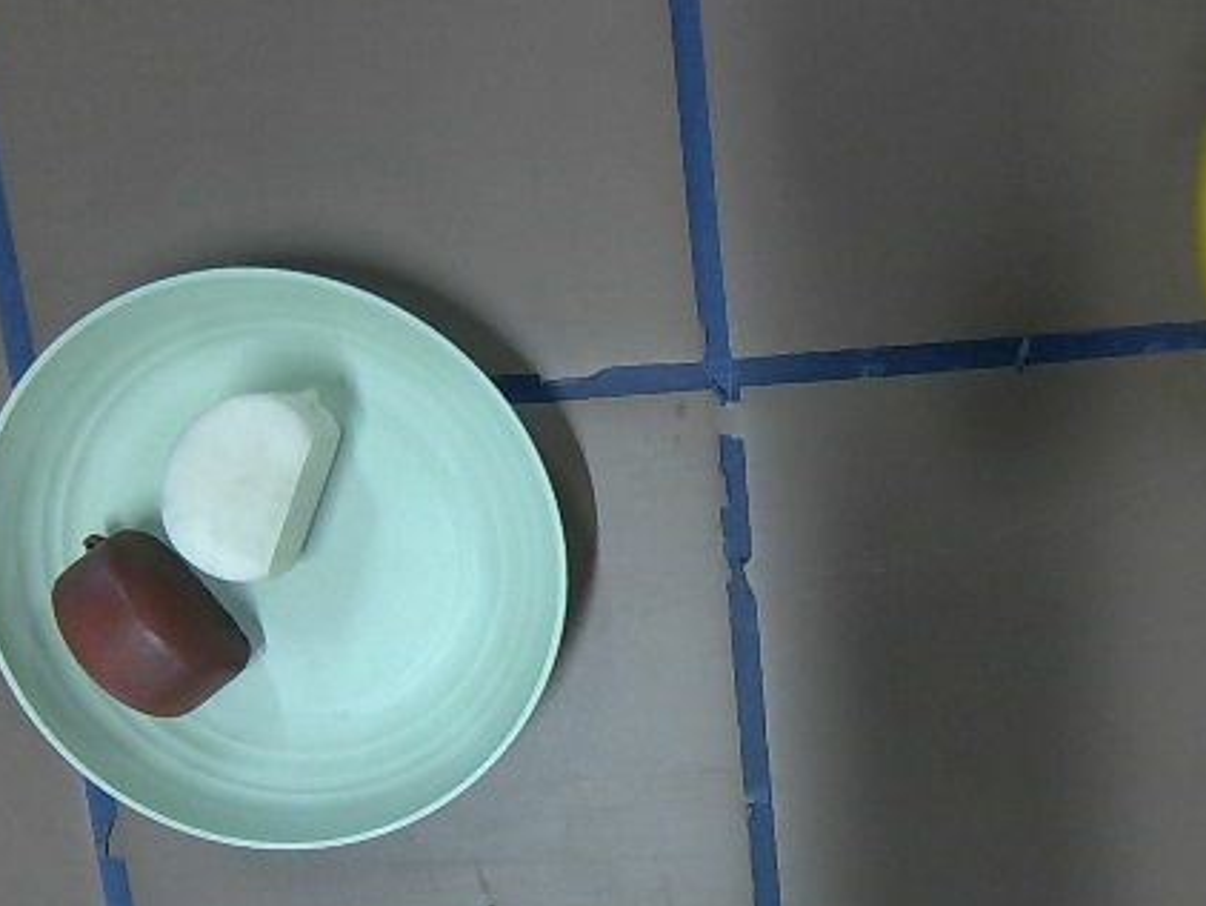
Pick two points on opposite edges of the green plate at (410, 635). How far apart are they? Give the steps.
Real span: about 19.9 cm
Edges: (268, 272), (268, 847)
Span in the image = 847 - 272 = 575 px
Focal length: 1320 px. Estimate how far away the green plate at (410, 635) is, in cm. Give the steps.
Distance from the camera = focal length * real span / span in the image = 1320 * 19.9 / 575 = 45.7 cm
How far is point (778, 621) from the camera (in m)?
0.48
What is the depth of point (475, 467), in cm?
46.3
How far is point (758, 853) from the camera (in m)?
0.50
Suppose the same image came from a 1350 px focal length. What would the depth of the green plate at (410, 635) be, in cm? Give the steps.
Distance from the camera = focal length * real span / span in the image = 1350 * 19.9 / 575 = 46.7 cm
